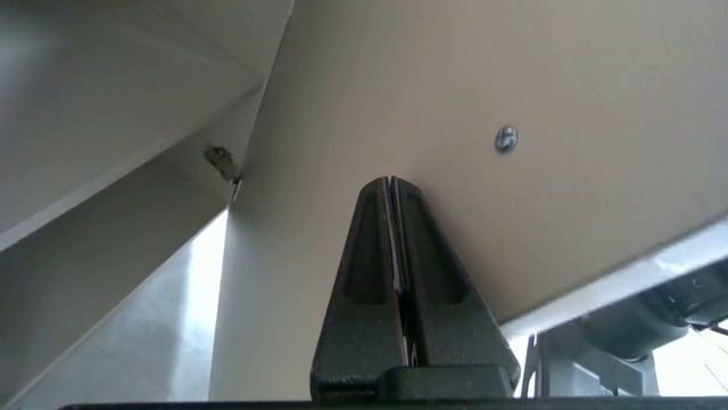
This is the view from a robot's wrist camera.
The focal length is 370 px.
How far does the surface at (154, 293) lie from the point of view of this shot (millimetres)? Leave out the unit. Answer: 622
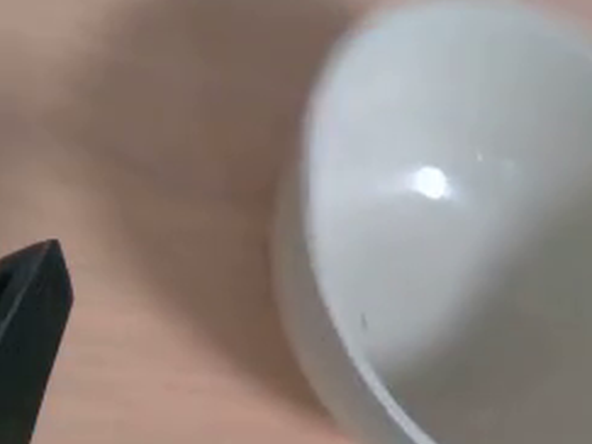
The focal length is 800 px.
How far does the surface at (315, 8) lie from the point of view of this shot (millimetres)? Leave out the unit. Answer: 283
